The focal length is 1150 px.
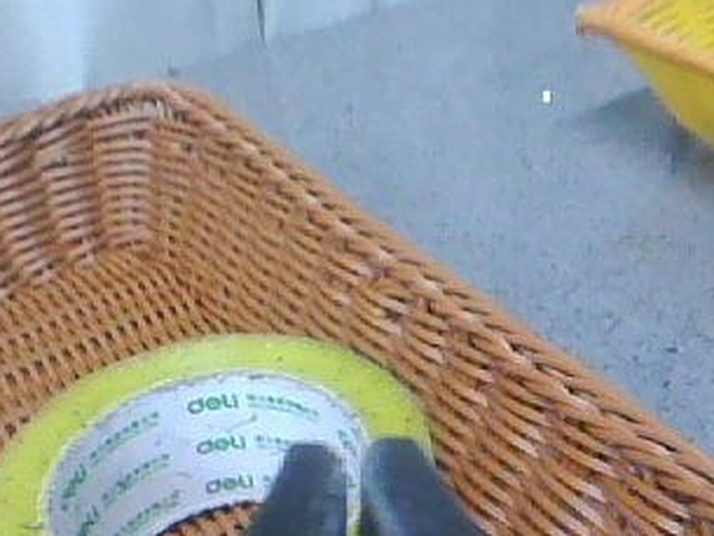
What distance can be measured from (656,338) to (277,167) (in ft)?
0.484

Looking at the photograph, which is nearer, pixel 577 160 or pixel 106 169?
pixel 106 169

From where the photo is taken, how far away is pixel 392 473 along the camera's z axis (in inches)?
3.92

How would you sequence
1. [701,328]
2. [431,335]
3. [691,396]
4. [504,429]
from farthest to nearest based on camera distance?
[701,328] > [691,396] > [431,335] > [504,429]

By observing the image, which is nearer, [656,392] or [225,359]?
[225,359]

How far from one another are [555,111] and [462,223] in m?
0.112

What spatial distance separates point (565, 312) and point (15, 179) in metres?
0.214

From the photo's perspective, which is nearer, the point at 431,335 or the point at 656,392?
the point at 431,335

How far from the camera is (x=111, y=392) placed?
0.310 m

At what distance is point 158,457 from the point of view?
0.318m

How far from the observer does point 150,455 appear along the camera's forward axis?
31.6 centimetres

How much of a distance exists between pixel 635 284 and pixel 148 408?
0.212m

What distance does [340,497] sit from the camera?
9.5 centimetres

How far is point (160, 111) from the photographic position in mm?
450

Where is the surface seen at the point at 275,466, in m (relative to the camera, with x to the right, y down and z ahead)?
(-0.023, 0.056, 0.326)

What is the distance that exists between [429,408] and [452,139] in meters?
0.248

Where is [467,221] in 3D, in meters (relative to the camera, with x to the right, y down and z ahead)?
(0.047, -0.020, 0.492)

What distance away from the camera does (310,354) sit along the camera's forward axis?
31.4 cm

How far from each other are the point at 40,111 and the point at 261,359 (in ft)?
0.592

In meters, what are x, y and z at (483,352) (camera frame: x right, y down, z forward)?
(0.035, 0.023, 0.316)

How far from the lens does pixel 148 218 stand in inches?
18.07

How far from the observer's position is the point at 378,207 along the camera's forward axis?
1.665 ft

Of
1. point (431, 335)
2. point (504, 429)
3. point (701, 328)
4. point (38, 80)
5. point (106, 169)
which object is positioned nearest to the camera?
point (504, 429)
